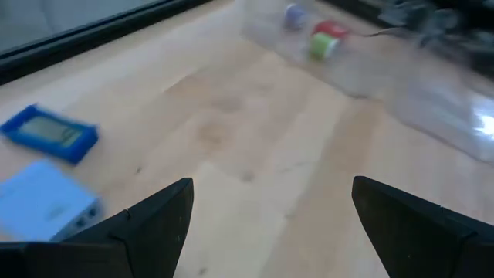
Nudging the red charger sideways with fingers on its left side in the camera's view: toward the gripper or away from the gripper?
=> away from the gripper
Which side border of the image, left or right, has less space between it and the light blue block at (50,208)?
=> left
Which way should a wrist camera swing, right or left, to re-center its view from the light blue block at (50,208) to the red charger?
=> right
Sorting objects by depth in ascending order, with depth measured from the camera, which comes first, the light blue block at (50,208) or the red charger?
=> the light blue block
